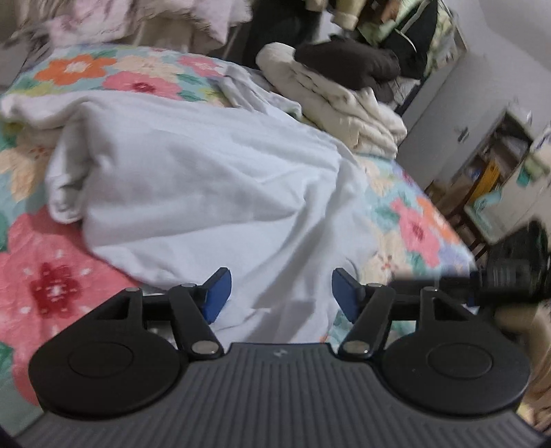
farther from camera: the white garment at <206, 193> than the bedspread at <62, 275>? yep
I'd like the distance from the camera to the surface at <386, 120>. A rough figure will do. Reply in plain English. The distance between the lens and the surface at <386, 120> is 59 cm.
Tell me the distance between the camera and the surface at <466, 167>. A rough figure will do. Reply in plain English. In camera coordinates, the surface at <466, 167> has a depth of 229 cm.
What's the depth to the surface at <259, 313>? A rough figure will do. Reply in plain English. The surface at <259, 313> appears at a camera distance of 20 cm.
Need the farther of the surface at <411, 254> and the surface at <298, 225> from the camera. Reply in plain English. Between the surface at <411, 254> and the surface at <298, 225>, the greater distance from the camera belongs to the surface at <411, 254>.
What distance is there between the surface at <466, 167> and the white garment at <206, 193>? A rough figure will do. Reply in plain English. The direct distance between the surface at <466, 167> and the white garment at <206, 193> works out to 304 cm.
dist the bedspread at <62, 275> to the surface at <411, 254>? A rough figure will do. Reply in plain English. The distance separating the bedspread at <62, 275> and the surface at <411, 254> is roughly 47 cm.
